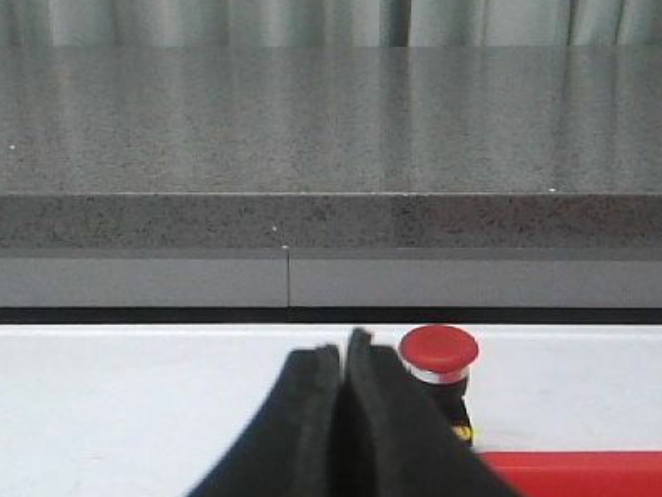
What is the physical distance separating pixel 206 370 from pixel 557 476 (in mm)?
232

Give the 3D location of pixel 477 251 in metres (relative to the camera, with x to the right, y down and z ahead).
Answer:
(0.100, 0.002, 0.557)

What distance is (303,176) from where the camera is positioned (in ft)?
1.884

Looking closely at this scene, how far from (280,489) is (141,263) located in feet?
1.649

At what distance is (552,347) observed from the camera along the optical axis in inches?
21.34

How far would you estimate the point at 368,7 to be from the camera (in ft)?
3.609

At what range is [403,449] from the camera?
0.089 metres

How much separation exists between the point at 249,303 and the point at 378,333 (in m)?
0.095

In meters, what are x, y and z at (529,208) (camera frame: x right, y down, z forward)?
(0.130, -0.026, 0.536)

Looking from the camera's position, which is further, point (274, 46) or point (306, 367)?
point (274, 46)

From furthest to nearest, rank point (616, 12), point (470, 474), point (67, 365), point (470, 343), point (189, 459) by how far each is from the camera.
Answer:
point (616, 12) > point (67, 365) > point (189, 459) > point (470, 343) > point (470, 474)

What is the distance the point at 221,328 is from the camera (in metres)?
0.572

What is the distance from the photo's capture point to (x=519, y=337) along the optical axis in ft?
1.819

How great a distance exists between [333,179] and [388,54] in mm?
538

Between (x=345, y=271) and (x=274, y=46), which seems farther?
(x=274, y=46)

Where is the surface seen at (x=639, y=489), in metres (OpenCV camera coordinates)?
(0.140, 0.109, 0.379)

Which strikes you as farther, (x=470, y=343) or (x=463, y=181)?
(x=463, y=181)

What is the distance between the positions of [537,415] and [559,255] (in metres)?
0.130

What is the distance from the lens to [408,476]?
83 mm

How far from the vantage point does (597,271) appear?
1.843 ft

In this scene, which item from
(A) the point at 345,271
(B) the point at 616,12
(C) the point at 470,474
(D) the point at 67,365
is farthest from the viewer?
(B) the point at 616,12

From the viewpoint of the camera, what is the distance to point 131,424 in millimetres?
471

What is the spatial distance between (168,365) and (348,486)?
439 mm
